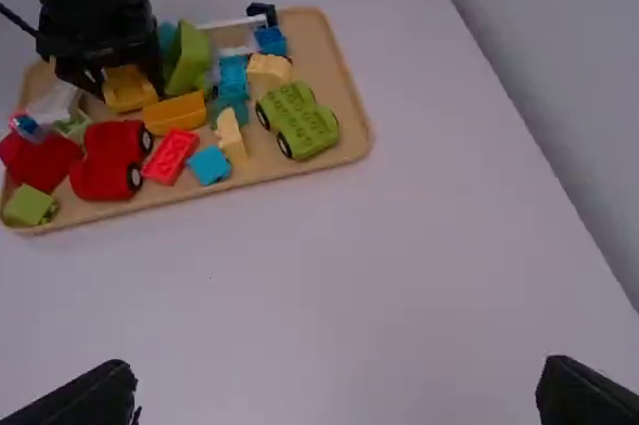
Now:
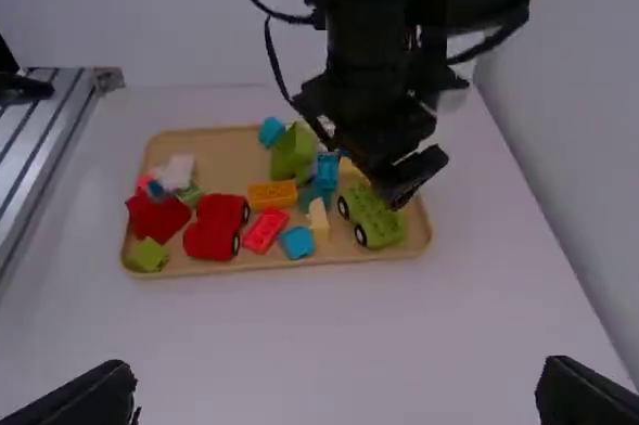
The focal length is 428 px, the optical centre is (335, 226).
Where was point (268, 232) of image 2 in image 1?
[174, 158]
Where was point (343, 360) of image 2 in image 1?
[272, 293]
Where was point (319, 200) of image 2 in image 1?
[229, 111]
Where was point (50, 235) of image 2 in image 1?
out of view
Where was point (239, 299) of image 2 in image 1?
[147, 241]
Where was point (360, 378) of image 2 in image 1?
[293, 311]
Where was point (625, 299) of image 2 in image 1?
[600, 175]
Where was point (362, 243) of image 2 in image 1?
[287, 154]
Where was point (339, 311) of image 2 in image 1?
[264, 238]
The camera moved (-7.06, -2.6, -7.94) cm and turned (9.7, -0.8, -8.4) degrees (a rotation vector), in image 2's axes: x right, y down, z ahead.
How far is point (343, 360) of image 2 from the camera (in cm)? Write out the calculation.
In image 1: (272, 293)
Lens distortion: small
With the camera's turn undone = (272, 293) rotated by (-9.7, 0.8, 8.4) degrees = (261, 359)
Parallax in x = 261 - 343 = -82 px
Pixels from centre = 261 - 335 = -74 px
Depth = (focal length × move right - pixels from centre × move ahead) / parallax = (428 × (-7.06) - (-74) × (-7.94)) / (-82) = (-3021.68 - 587.56) / (-82) = -3609.24 / (-82) = 44.0 cm
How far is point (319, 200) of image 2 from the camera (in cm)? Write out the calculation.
In image 1: (229, 111)
Lens distortion: small
With the camera's turn undone = (229, 111) rotated by (-9.7, 0.8, 8.4) degrees = (251, 173)
Parallax in x = 251 - 319 = -68 px
Pixels from centre = 251 - 335 = -84 px
Depth = (focal length × move right - pixels from centre × move ahead) / parallax = (428 × (-7.06) - (-84) × (-7.94)) / (-68) = (-3021.68 - 666.96) / (-68) = -3688.64 / (-68) = 54.2 cm
